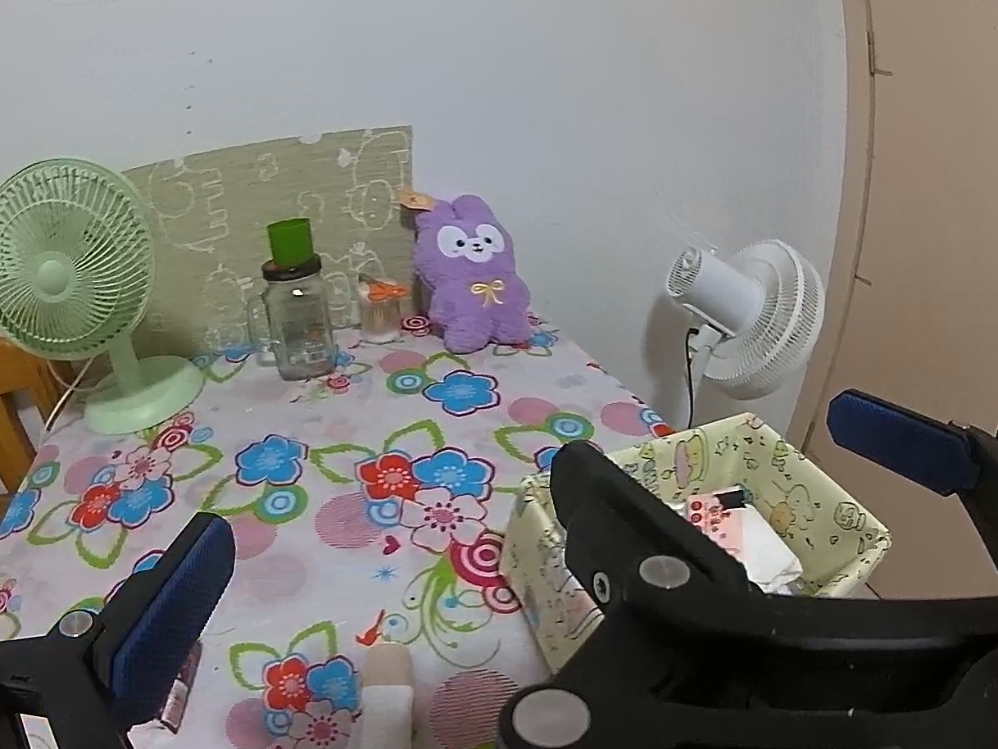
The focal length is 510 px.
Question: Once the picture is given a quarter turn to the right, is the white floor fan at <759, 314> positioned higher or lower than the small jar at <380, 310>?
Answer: Lower

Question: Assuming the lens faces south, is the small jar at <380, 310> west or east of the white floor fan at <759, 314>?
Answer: East

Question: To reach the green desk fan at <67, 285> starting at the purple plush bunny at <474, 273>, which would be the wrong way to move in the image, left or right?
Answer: Right

